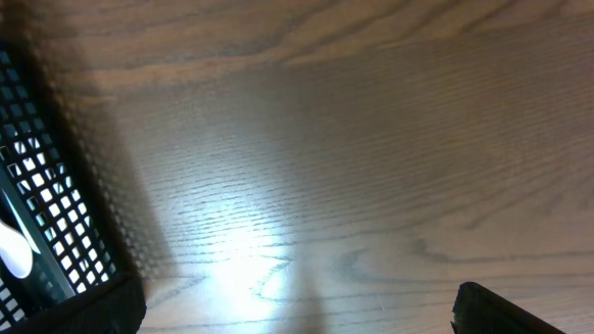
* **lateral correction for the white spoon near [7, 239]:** Left.
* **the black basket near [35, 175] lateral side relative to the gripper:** Left.
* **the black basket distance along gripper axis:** 5.5 inches.
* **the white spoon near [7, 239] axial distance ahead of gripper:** 6.8 inches.
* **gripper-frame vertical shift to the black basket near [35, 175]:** Down 0.8 inches.
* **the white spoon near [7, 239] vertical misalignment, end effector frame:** Down 3.8 inches.
